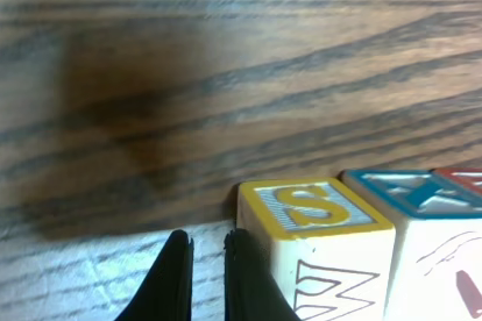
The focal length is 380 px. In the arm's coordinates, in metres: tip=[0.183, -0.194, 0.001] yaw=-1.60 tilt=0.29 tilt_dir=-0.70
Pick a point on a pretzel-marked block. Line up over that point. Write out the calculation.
Pretzel-marked block: pixel (323, 233)
Spot straight below the gripper: (192, 227)
Gap right in the picture: about 0.024 m
Gap up in the picture: about 0.012 m
Picture right, in the arm's axes = (cos(yaw), sin(yaw)) = (cos(-1.60), sin(-1.60)) = (-0.029, -1.000)
Picture up, in the arm's axes = (-sin(yaw), cos(yaw)) = (1.000, -0.029)
Move = gap right * picture right + gap up * picture up = 0.024 * (-0.029, -1.000) + 0.012 * (1.000, -0.029) = (0.011, -0.024) m
New position = tip + move = (0.183, -0.194) + (0.011, -0.024) = (0.194, -0.218) m
Length of the move = sqrt(0.011^2 + (-0.024)^2) = 0.026 m
Lined up before the move (within 0.02 m)? 0.026 >= 0.02, so no
